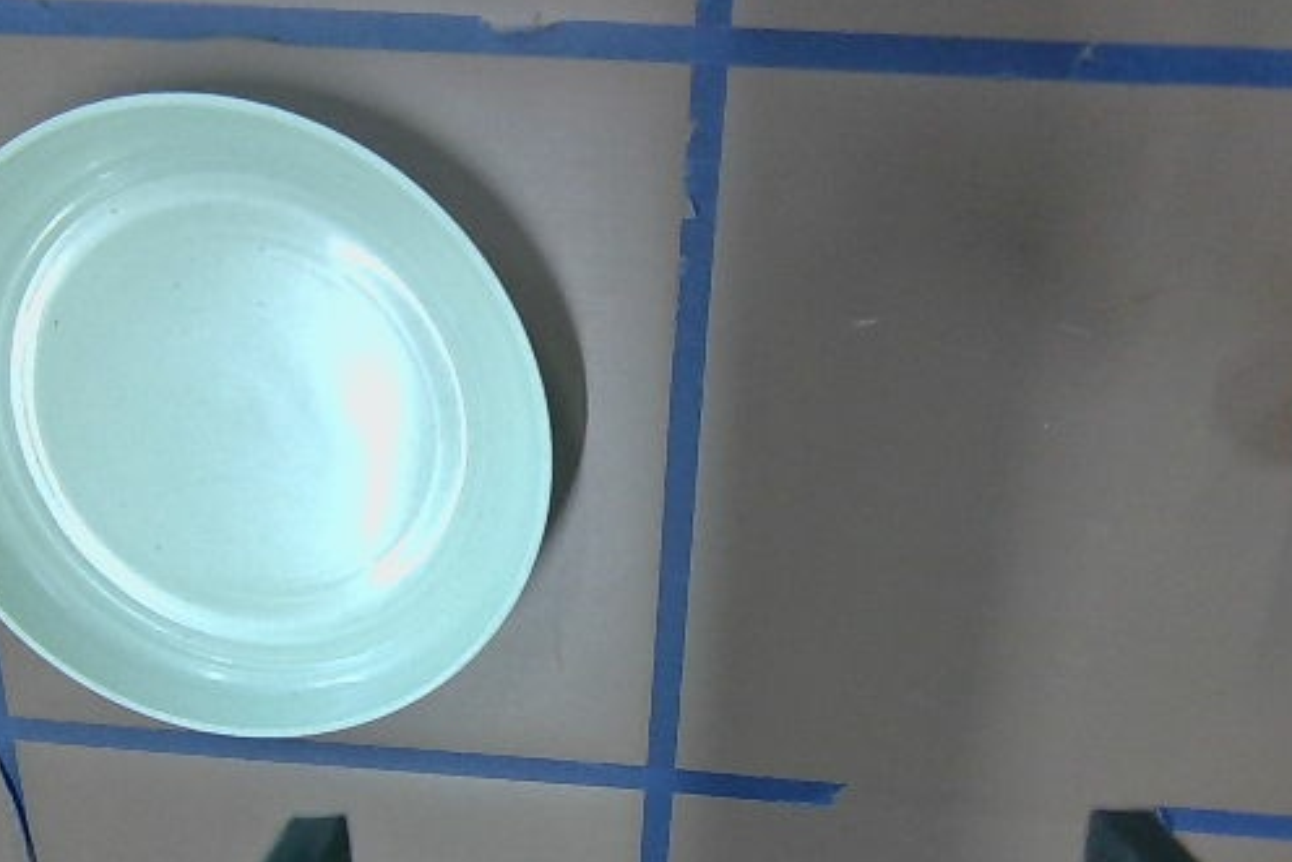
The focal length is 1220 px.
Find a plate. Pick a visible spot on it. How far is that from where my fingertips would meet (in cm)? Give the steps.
Where the fingertips would meet: at (714, 841), depth ≈ 15.9 cm
Plate: at (222, 410), depth ≈ 37.8 cm
Ahead = object depth - fingertip depth = 37.8 - 15.9 = 21.9 cm
Right of the fingertips ≈ -13.7 cm
Down from the fingertips ≈ -8.1 cm
Straight-line distance = √(ahead² + right² + down²) = √(21.9² + (-13.7)² + (-8.1)²) = 27.1 cm
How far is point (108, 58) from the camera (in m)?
0.345
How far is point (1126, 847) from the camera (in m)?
0.132
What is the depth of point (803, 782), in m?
0.420
